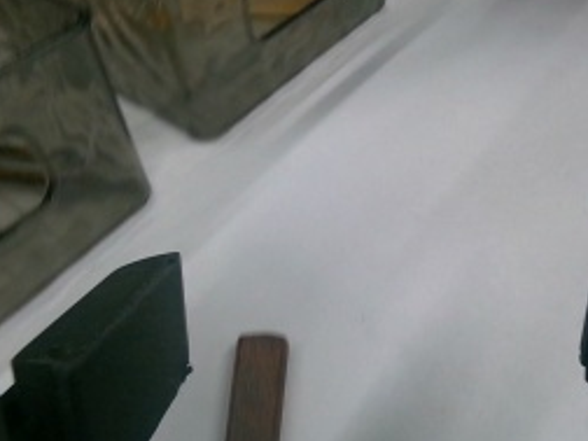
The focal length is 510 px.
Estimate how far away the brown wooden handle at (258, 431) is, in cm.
15.0
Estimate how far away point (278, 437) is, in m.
0.151
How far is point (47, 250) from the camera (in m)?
0.173
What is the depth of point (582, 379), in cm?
16.7
